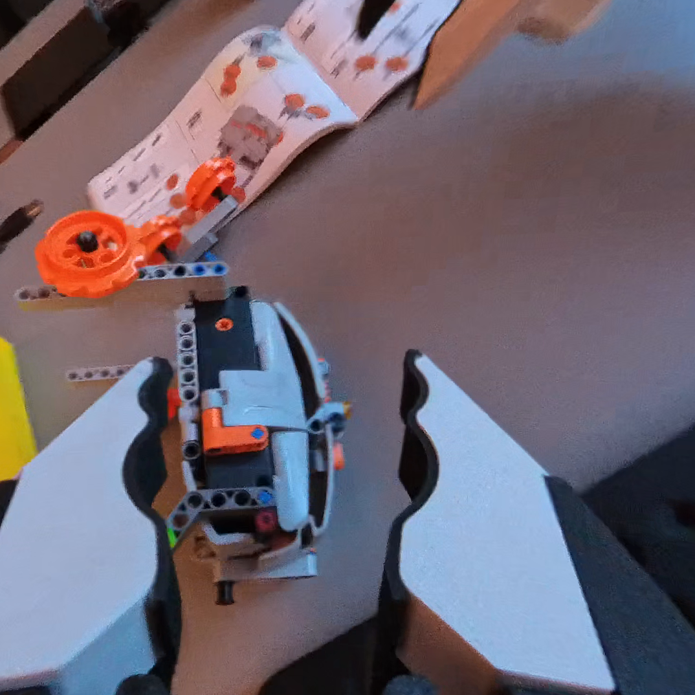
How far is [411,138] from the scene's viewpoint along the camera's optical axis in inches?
12.53

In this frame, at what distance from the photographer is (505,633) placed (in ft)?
0.21

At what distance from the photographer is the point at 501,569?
0.07m

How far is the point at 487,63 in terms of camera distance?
0.32 meters

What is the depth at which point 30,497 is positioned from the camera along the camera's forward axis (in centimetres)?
7.9

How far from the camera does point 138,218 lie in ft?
1.21

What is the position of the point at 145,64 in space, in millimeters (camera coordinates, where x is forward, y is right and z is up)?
(448, -171, 233)

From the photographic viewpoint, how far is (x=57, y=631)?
0.06m

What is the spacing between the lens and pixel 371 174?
12.47 inches

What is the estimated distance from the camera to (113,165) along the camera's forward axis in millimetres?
403
